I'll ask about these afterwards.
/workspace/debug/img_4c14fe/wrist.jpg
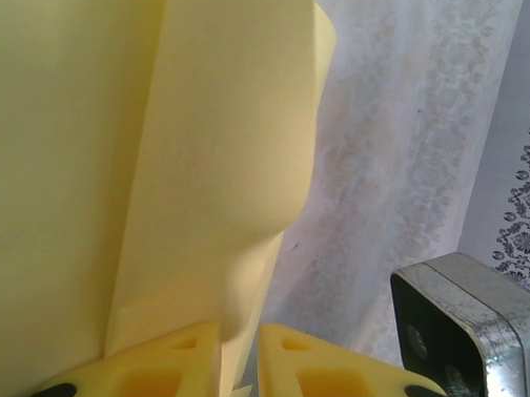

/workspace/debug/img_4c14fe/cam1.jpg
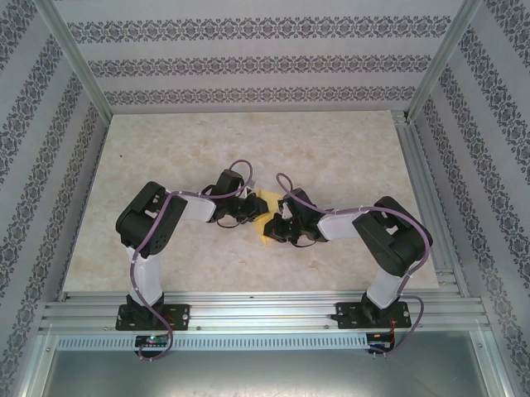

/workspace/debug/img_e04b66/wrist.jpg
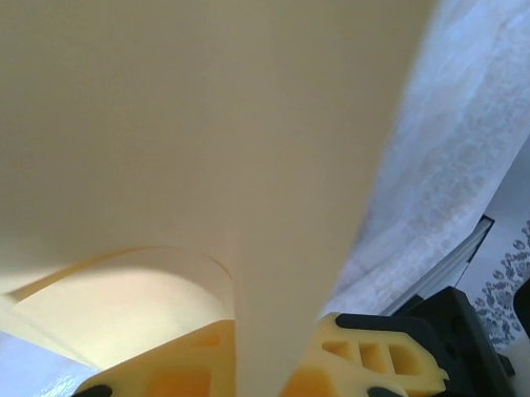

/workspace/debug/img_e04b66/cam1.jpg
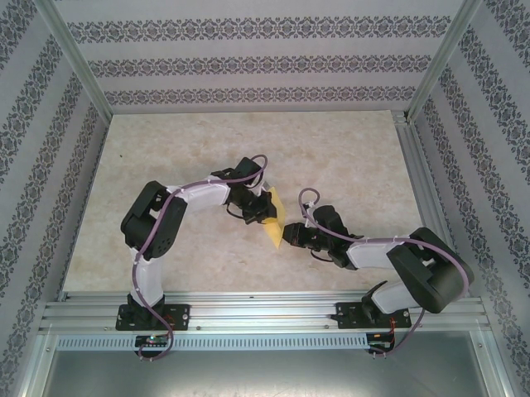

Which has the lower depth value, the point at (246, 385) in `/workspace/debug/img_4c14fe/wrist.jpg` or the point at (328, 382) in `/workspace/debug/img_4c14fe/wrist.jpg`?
point at (328, 382) in `/workspace/debug/img_4c14fe/wrist.jpg`

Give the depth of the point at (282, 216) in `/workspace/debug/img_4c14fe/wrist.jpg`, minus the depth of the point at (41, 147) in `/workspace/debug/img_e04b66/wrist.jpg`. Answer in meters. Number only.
0.036

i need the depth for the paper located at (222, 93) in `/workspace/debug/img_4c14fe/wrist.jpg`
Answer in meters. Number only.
0.083

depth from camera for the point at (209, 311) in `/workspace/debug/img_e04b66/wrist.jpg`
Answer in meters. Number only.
0.157

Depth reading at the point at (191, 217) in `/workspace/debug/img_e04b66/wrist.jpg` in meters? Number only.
0.121

